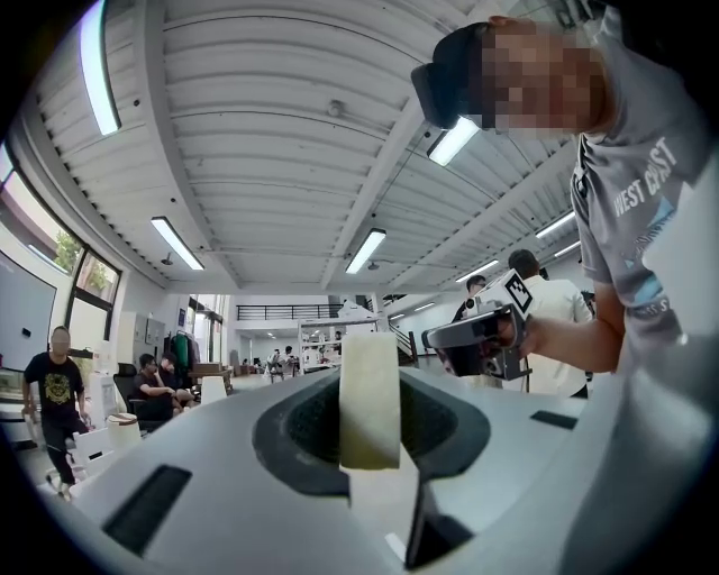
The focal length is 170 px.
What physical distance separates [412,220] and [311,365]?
3.156 metres

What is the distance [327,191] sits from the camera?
5.585 ft

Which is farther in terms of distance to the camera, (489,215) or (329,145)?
(489,215)

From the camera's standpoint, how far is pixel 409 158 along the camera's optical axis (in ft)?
4.670

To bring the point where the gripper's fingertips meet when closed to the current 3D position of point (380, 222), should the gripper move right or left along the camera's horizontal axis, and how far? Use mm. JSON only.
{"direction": "right", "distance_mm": 239}

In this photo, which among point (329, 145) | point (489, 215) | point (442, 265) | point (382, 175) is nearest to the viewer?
point (329, 145)

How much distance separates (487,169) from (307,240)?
260.1 centimetres

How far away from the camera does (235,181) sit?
51.57 inches

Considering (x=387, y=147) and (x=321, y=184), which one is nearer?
(x=387, y=147)

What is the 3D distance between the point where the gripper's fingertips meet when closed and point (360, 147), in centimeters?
175.4

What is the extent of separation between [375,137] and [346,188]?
2.029 feet

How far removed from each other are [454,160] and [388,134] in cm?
78.4

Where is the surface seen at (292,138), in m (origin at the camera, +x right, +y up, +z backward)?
(-0.585, 1.236, -1.097)

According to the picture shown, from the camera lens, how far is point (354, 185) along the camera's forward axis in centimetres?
168.3

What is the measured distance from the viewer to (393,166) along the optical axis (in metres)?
1.374

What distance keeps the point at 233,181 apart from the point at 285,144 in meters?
0.686

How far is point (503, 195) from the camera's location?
184.5cm

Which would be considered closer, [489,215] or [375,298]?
[489,215]

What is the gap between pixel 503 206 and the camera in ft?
6.528

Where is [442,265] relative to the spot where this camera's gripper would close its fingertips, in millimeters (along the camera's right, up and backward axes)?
(1929, 566, -3823)

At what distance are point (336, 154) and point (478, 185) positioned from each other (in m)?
1.761

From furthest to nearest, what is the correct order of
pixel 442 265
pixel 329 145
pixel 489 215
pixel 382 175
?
1. pixel 442 265
2. pixel 489 215
3. pixel 382 175
4. pixel 329 145

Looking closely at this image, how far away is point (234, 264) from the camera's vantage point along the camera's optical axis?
8.886 ft

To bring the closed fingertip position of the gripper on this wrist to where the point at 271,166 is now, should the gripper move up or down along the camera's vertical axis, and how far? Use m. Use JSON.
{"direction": "up", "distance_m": 1.181}

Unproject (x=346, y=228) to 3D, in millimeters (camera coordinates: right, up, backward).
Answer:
(-220, 789, -2240)

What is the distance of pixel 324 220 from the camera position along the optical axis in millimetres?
2137

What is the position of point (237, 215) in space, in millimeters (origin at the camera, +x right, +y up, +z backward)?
(-1530, 876, -1721)
